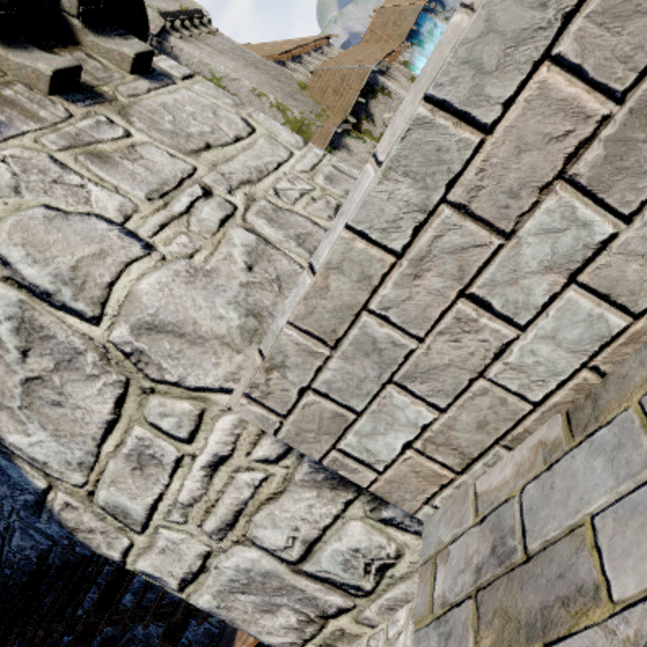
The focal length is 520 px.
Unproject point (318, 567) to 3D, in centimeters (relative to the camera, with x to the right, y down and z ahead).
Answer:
(-3, 141, 315)

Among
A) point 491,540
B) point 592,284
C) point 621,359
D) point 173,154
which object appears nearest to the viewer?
point 592,284

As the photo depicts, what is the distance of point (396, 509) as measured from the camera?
2.69 m

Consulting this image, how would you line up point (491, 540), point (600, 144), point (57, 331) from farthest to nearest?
point (57, 331), point (491, 540), point (600, 144)

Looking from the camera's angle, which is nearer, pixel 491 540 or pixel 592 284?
pixel 592 284

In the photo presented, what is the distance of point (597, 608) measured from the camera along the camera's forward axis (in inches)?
53.7

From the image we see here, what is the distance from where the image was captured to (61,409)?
293 centimetres

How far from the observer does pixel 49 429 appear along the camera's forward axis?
10.0 ft

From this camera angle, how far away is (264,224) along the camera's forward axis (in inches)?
140

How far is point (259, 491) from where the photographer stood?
2.89 metres

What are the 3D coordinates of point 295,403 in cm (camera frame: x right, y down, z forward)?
(-12, 32, 220)

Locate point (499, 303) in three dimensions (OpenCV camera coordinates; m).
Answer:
(0.58, -0.07, 1.73)

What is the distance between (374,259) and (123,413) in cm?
177

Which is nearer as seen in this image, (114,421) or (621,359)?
(621,359)

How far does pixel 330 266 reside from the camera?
1.80 m

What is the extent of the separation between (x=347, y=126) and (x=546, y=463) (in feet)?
94.6

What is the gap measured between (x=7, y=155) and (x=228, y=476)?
7.02 feet

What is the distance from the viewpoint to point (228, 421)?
2.64 meters

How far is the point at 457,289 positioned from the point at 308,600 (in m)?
2.51

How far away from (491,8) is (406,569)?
2709 mm

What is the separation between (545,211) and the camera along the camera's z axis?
152 cm

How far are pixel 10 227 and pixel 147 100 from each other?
2.15m

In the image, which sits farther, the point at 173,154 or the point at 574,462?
the point at 173,154
